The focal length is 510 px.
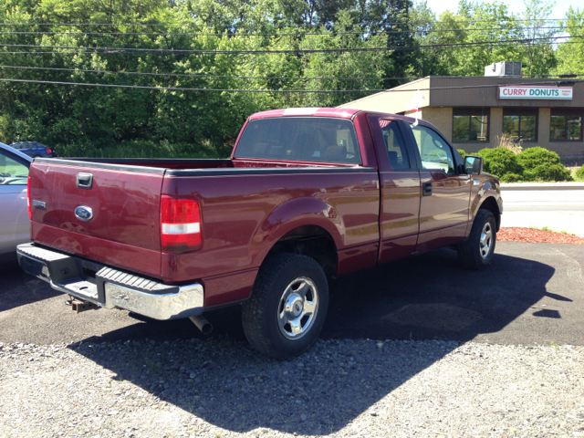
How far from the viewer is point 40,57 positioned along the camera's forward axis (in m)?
36.7

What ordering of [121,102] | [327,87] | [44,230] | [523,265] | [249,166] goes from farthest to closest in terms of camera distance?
[327,87] > [121,102] > [523,265] > [249,166] > [44,230]

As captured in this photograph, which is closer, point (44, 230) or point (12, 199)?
point (44, 230)

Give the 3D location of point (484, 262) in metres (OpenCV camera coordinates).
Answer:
(2.59, 0.58, 6.82)

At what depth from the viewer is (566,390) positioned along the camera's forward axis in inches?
141

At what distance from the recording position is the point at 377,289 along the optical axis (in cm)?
595

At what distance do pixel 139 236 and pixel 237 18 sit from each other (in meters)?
68.6

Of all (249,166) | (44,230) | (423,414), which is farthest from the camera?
(249,166)

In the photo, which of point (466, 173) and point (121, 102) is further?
point (121, 102)

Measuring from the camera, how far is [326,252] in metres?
4.66

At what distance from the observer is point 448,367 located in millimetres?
3938

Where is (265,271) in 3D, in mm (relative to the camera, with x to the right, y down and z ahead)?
(-196, 395, 3801)

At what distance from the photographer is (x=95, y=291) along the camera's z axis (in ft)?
11.8

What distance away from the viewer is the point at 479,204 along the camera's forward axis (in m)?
6.58

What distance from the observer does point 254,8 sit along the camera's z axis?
6228 cm

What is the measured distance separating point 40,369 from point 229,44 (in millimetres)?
42505

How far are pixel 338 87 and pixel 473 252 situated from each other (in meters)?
45.4

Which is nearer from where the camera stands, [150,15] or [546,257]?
[546,257]

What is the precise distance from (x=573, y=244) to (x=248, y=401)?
7558mm

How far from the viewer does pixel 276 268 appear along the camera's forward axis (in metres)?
3.79

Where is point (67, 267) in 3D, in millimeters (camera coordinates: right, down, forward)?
(-1704, 371, 3846)

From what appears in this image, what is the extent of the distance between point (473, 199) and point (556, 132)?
110ft

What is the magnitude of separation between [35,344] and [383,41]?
52410 millimetres
